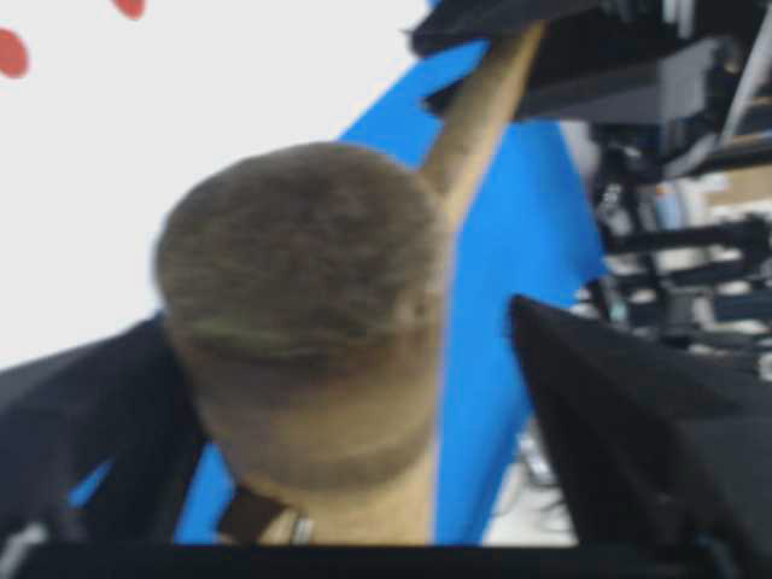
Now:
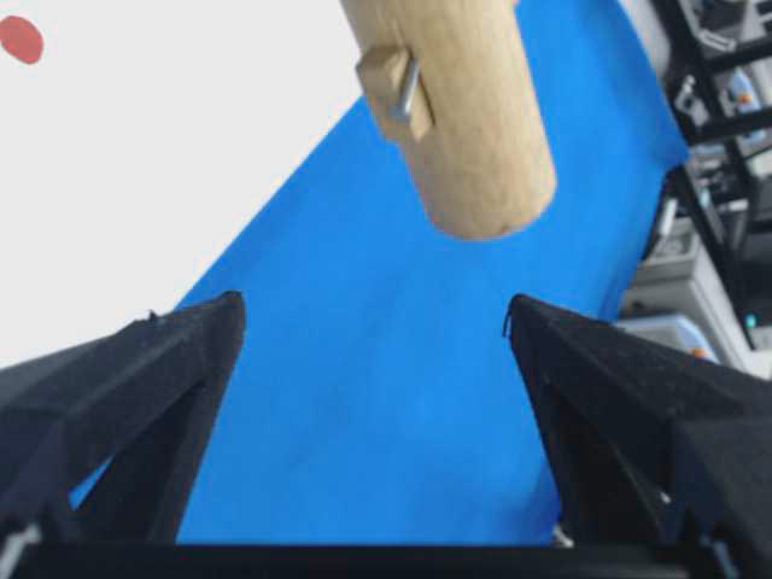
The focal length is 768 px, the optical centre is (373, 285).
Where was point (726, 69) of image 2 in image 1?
[652, 182]
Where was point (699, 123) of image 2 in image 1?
[618, 233]
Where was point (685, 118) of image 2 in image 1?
[606, 227]
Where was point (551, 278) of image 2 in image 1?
[455, 397]
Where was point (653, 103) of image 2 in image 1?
[577, 213]
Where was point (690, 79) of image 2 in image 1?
[615, 187]
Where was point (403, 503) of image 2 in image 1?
out of view
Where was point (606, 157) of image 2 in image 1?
[525, 267]
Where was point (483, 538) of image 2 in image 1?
out of view
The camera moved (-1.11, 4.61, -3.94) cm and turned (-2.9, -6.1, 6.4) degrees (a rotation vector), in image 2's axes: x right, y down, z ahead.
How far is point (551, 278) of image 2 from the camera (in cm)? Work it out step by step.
In image 1: (455, 397)
Lens distortion: small
With the camera's turn undone = (455, 397) rotated by (2.9, 6.1, -6.4) degrees = (548, 345)
Shift in y = 345 - 278 = 67 px
Pixels from centre = 345 - 285 = 60 px
Depth = (focal length * move down - pixels from centre * move ahead) / shift = (768 * 4.61 - 60 * (-3.94)) / 67 = (3540.48 - (-236.4)) / 67 = 3776.88 / 67 = 56.4 cm
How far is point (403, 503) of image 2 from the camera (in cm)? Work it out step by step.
In image 1: out of view, so can't triangulate
Depth by eye ≈ 41.4 cm
